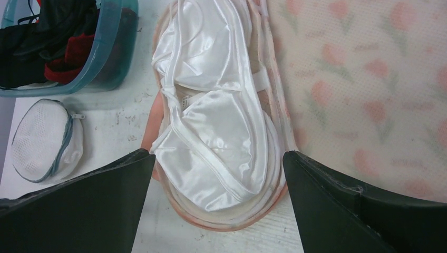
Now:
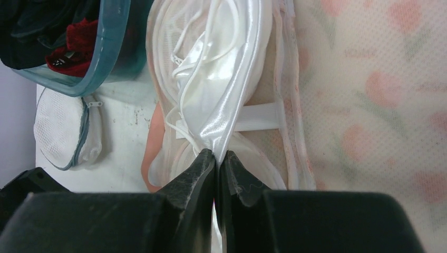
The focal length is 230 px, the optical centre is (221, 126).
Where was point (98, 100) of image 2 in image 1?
[81, 113]
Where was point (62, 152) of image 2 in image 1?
[39, 166]
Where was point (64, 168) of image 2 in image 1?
[40, 179]
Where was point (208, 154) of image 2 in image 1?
moved
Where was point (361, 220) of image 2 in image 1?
on the gripper
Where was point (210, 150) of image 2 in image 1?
moved
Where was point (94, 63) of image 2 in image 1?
[90, 59]
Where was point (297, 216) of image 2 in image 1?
on the gripper
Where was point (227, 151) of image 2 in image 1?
moved
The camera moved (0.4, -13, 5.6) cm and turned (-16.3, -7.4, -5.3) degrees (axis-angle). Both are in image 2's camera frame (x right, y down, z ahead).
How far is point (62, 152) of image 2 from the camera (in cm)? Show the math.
Same point in image 1: (39, 166)
Lens distortion: small
Corrected for the turn = (39, 166) rotated by (16.3, 7.4, 5.3) degrees = (83, 85)
Shift in y = 85 - 152 = -67 px
Pixels from centre = 85 - 126 = -41 px
Depth = (focal length * move down - pixels from centre * move ahead) / shift = (230 * (-13) - (-41) * 5.6) / (-67) = (-2990 - (-229.6)) / (-67) = -2760.4 / (-67) = 41.2 cm
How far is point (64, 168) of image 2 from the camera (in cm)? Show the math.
Same point in image 1: (40, 179)
Lens distortion: small
Corrected for the turn = (40, 179) rotated by (16.3, 7.4, 5.3) degrees = (85, 97)
Shift in y = 97 - 168 = -71 px
Pixels from centre = 97 - 126 = -29 px
Depth = (focal length * move down - pixels from centre * move ahead) / shift = (230 * (-13) - (-29) * 5.6) / (-71) = (-2990 - (-162.4)) / (-71) = -2827.6 / (-71) = 39.8 cm
